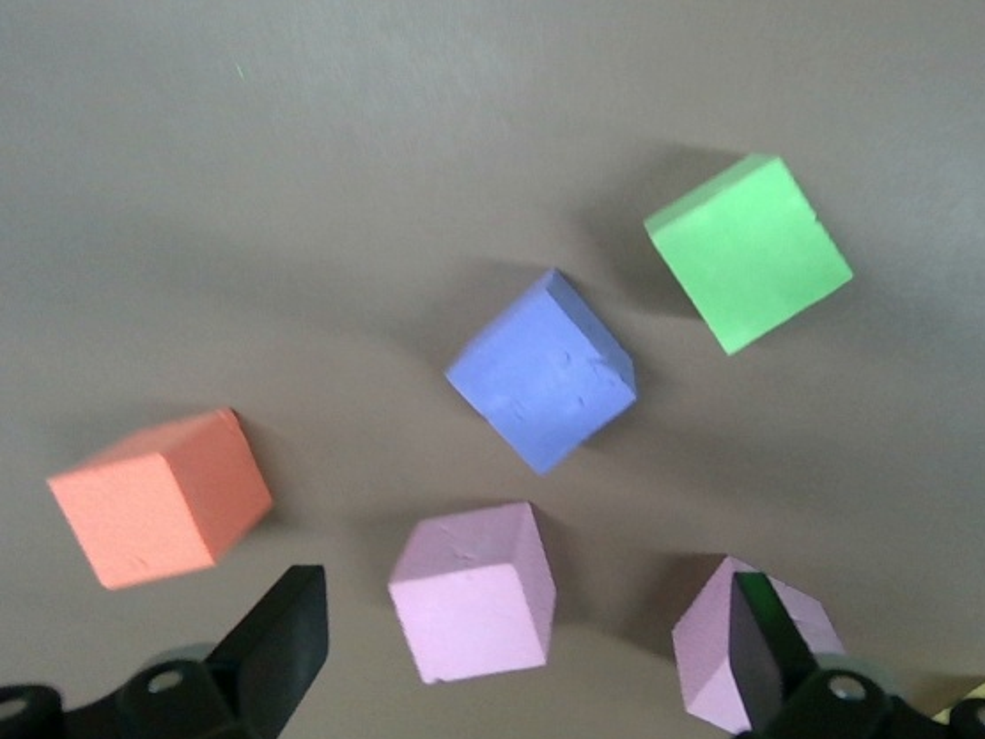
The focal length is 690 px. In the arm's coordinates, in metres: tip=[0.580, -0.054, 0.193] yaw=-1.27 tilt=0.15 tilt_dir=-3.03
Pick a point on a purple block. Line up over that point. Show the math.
Purple block: pixel (544, 373)
Where the gripper would land: (557, 413)
Gap right in the picture ≈ -0.005 m
Gap up in the picture ≈ 0.018 m
Picture right, in the arm's axes = (cos(yaw), sin(yaw)) = (cos(-1.27), sin(-1.27)) = (0.296, -0.955)
Picture up, in the arm's axes = (-sin(yaw), cos(yaw)) = (0.955, 0.296)
Move = gap right * picture right + gap up * picture up = -0.005 * (0.296, -0.955) + 0.018 * (0.955, 0.296) = (0.016, 0.010) m
Goal = tip + move = (0.580, -0.054) + (0.016, 0.010) = (0.596, -0.044) m
Distance to move = sqrt(0.016^2 + 0.010^2) = 0.019 m
Lined up already (within 0.02 m)? 0.019 < 0.02, so yes
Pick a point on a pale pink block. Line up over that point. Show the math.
Pale pink block: pixel (711, 693)
Where the gripper would land: (557, 413)
Gap right in the picture ≈ 0.072 m
Gap up in the picture ≈ -0.148 m
Picture right, in the arm's axes = (cos(yaw), sin(yaw)) = (cos(-1.27), sin(-1.27)) = (0.296, -0.955)
Picture up, in the arm's axes = (-sin(yaw), cos(yaw)) = (0.955, 0.296)
Move = gap right * picture right + gap up * picture up = 0.072 * (0.296, -0.955) + (-0.148) * (0.955, 0.296) = (-0.120, -0.113) m
Goal = tip + move = (0.580, -0.054) + (-0.120, -0.113) = (0.460, -0.167) m
Distance to move = sqrt((-0.120)^2 + (-0.113)^2) = 0.165 m
Lined up already (within 0.02 m)? 0.165 >= 0.02, so no
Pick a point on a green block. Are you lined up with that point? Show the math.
Green block: pixel (746, 245)
Where the gripper would land: (557, 413)
Gap right in the picture ≈ 0.079 m
Gap up in the picture ≈ 0.072 m
Picture right, in the arm's axes = (cos(yaw), sin(yaw)) = (cos(-1.27), sin(-1.27)) = (0.296, -0.955)
Picture up, in the arm's axes = (-sin(yaw), cos(yaw)) = (0.955, 0.296)
Move = gap right * picture right + gap up * picture up = 0.079 * (0.296, -0.955) + 0.072 * (0.955, 0.296) = (0.092, -0.054) m
Goal = tip + move = (0.580, -0.054) + (0.092, -0.054) = (0.672, -0.108) m
Distance to move = sqrt(0.092^2 + (-0.054)^2) = 0.107 m
Lined up (within 0.02 m)? 0.107 >= 0.02, so no
